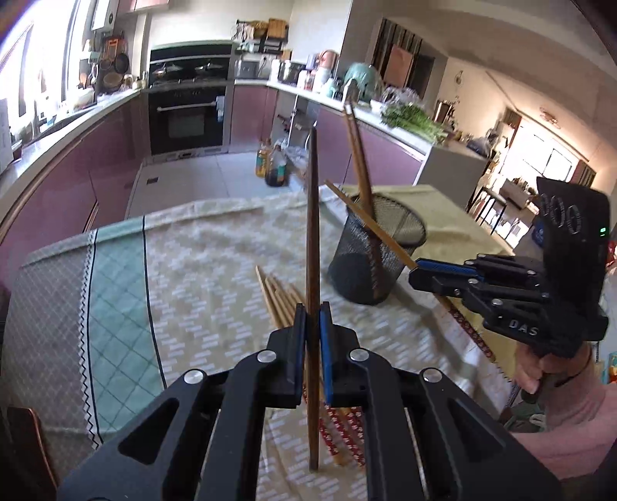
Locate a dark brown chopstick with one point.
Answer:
(312, 216)

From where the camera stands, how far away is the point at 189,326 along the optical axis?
200 millimetres

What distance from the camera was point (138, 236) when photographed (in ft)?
0.85

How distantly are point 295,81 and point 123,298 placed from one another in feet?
7.07

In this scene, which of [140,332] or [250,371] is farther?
[140,332]

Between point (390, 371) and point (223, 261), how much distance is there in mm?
239

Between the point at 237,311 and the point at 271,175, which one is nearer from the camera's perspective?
the point at 237,311

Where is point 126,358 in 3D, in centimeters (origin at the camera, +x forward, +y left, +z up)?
(15.4, 17.2, -10.2)

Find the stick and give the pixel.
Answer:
[370,222]

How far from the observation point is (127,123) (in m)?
1.21

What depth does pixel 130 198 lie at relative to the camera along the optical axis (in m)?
1.34

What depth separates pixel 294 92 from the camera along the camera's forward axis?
57.49 inches

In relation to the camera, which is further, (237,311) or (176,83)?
(176,83)

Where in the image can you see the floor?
(241,177)

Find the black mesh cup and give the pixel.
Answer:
(375, 254)

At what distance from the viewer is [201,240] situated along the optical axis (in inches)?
11.08

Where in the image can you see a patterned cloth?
(200, 270)

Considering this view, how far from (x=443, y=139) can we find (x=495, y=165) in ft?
21.04

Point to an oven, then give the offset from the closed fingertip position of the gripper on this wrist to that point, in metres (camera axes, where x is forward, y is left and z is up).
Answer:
[187, 111], offset (1.566, 1.134, 1.299)

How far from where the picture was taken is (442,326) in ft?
0.82

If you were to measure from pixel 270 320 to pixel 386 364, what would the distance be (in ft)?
0.56

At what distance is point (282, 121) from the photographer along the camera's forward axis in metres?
1.84

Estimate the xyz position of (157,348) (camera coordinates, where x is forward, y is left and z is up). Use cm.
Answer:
(17.3, 14.2, -9.2)
